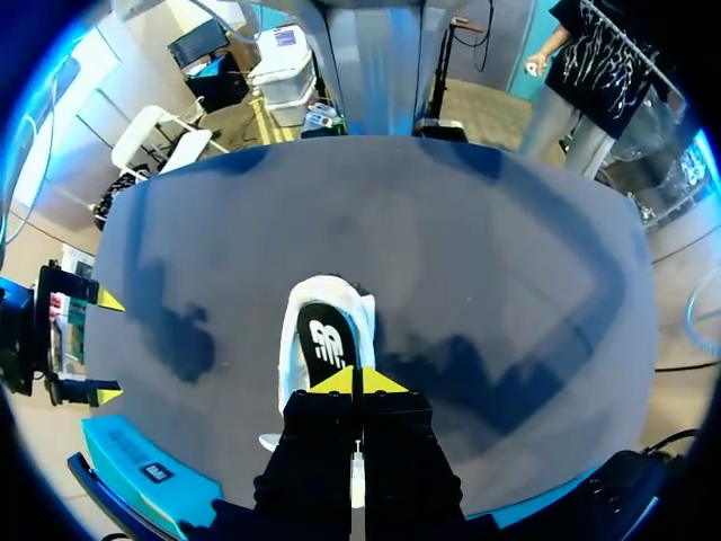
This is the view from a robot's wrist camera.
The spot at (x=471, y=95) lies at roughly 1387 millimeters from the camera.
In terms of distance to the camera, between the spot at (x=257, y=315) and the spot at (x=245, y=129) the larger belongs to the spot at (x=245, y=129).
In camera coordinates, the spot at (x=357, y=234) has a depth of 326 millimeters.
For the spot at (x=277, y=298) versus the spot at (x=241, y=123), the deeper object is the spot at (x=241, y=123).
